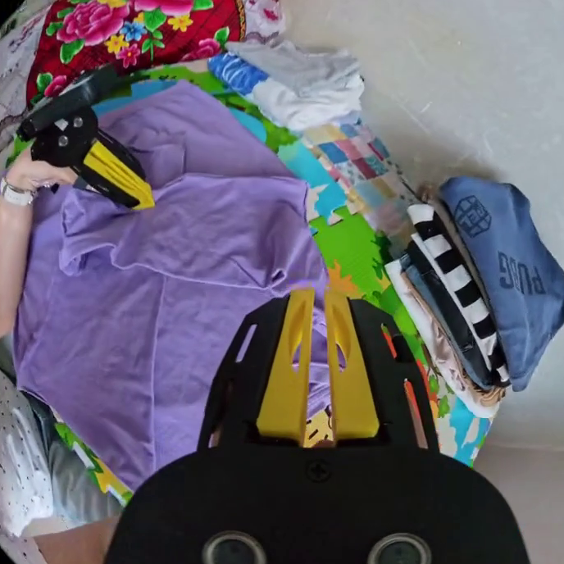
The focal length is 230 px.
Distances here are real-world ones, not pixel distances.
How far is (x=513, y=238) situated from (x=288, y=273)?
47.9cm

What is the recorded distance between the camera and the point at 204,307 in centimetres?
35.2

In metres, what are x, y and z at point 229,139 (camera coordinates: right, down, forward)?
(-0.132, -0.329, 0.482)

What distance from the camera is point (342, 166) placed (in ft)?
1.935

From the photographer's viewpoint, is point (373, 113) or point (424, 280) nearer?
point (424, 280)

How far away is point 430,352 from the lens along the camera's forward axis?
18.03 inches

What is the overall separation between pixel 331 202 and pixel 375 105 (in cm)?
45.6

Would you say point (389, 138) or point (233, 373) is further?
point (389, 138)

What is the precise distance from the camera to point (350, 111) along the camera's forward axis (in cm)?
56.9

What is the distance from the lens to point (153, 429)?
27.1cm

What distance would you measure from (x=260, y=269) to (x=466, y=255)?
1.253ft

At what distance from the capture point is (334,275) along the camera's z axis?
1.486 feet

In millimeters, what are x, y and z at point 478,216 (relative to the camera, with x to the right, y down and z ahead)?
(342, -123, 303)

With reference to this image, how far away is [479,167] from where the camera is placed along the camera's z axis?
1.518 ft

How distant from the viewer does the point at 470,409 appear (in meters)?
0.420

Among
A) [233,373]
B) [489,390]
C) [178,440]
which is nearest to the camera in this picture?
[233,373]

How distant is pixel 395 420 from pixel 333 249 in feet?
1.450

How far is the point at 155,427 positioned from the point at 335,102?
0.796 metres

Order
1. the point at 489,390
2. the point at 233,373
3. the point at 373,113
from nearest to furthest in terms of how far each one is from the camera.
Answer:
the point at 233,373 → the point at 489,390 → the point at 373,113

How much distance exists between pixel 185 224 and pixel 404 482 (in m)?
0.425

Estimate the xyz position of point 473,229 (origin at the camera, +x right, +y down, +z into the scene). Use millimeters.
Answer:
(332, -98, 309)

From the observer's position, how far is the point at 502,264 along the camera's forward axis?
0.284m

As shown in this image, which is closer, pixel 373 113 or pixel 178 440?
pixel 178 440
